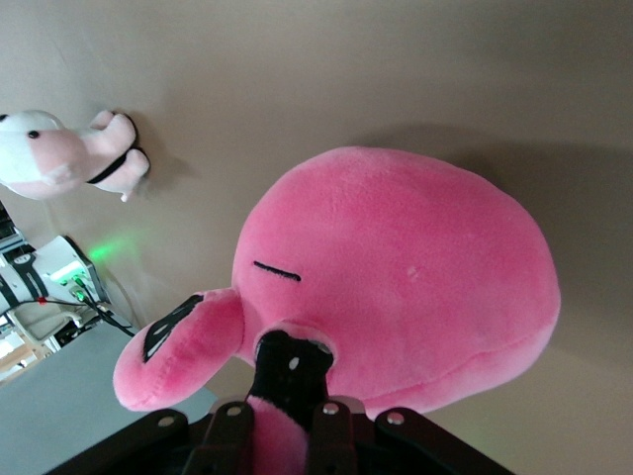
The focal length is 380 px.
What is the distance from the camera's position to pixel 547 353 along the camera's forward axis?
316 mm

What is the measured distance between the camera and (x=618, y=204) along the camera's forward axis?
9.31 inches

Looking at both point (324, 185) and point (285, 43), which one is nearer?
point (324, 185)

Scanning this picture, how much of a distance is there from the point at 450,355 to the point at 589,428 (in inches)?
10.30

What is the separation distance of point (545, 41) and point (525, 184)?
0.09 m

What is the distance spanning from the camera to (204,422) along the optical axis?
11.8cm

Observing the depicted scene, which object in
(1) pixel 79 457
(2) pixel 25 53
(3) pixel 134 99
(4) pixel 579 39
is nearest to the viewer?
(1) pixel 79 457

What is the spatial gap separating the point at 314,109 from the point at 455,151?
5.29 inches

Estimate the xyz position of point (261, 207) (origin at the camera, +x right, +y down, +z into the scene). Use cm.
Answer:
(-2.9, -1.6, 19.6)

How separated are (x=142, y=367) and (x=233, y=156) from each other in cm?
32.9

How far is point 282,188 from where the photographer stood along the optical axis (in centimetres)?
19.3

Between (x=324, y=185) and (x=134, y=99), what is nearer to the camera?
(x=324, y=185)

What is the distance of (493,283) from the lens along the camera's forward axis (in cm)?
16.7

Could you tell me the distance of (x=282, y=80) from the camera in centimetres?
35.4

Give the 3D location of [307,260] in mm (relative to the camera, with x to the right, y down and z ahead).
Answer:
(-5, 10, 169)

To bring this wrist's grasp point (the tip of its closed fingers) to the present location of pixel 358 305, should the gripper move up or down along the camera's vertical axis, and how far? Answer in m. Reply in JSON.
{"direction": "up", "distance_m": 0.032}

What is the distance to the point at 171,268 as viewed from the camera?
0.72 m

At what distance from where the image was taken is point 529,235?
0.18 m

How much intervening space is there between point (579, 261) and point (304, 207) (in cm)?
21.1

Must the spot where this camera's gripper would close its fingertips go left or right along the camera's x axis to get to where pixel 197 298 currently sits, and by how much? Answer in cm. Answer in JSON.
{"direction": "left", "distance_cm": 4.7}

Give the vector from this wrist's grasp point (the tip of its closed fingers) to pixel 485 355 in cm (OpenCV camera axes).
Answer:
(8.5, -0.8, 0.6)

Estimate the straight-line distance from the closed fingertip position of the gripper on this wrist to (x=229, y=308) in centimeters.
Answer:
4.4

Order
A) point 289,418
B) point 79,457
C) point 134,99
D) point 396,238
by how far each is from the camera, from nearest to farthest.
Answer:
1. point 79,457
2. point 289,418
3. point 396,238
4. point 134,99

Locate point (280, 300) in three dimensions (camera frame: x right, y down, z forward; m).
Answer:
(-0.017, 0.027, 0.169)

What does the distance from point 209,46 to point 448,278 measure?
35.7 cm

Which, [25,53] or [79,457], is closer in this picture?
[79,457]

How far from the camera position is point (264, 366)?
132mm
